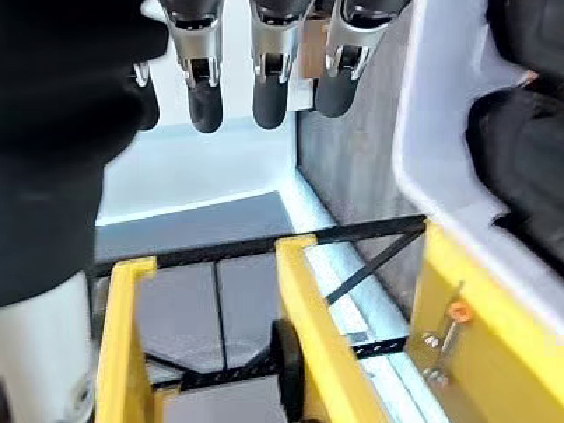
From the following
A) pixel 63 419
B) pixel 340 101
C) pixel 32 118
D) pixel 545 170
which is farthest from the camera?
pixel 545 170

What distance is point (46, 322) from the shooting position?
2.70 inches

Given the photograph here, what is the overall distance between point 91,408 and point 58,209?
4.6 cm

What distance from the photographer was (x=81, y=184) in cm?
6.3

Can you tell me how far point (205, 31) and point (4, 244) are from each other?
0.323 feet

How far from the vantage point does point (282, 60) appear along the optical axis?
0.518 feet

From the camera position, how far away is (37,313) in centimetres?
6.6

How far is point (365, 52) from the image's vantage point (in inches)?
5.83

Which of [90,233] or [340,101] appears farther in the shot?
[340,101]

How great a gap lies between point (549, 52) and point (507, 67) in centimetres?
11.2

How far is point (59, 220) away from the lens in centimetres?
6.3

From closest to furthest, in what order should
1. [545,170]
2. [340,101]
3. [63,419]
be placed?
1. [63,419]
2. [340,101]
3. [545,170]

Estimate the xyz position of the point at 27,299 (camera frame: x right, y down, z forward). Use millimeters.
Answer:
(-39, 13, 65)

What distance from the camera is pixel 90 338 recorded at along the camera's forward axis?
81 mm

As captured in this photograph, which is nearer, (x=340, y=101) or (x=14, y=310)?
(x=14, y=310)

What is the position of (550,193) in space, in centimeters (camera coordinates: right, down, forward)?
(27.0, -1.8, 47.4)

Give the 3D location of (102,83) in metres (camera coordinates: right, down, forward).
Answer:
(-0.025, -0.018, 0.060)

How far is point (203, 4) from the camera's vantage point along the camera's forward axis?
116 millimetres

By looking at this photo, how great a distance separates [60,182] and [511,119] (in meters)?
0.551

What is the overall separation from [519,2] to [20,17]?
1.739 ft

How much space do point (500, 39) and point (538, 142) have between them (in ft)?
0.389

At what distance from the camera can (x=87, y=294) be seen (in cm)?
7.7
